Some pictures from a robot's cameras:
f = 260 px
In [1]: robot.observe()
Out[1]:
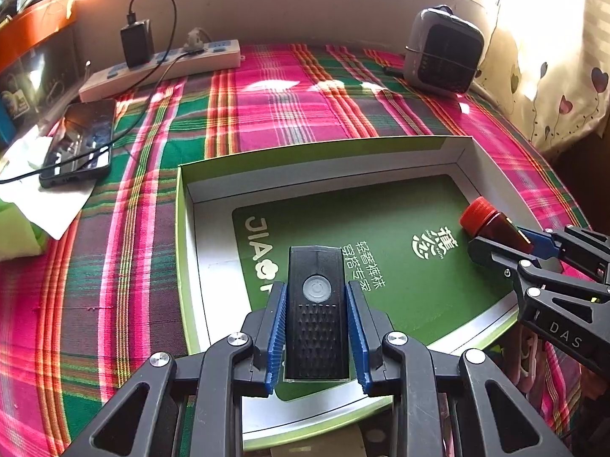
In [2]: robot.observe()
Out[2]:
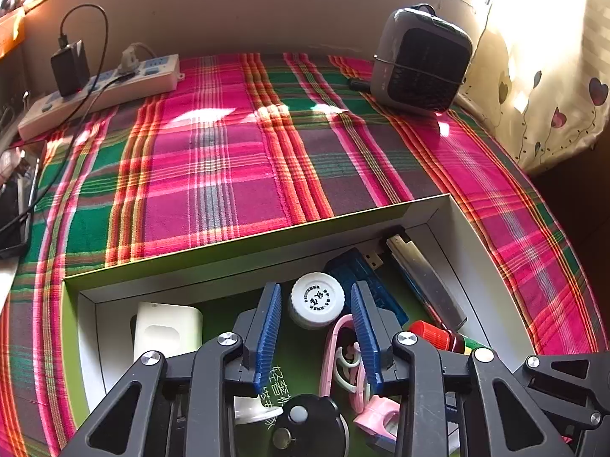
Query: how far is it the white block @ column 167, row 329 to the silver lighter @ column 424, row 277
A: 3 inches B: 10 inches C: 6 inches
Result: C: 6 inches
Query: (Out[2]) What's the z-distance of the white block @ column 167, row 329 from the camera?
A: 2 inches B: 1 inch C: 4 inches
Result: C: 4 inches
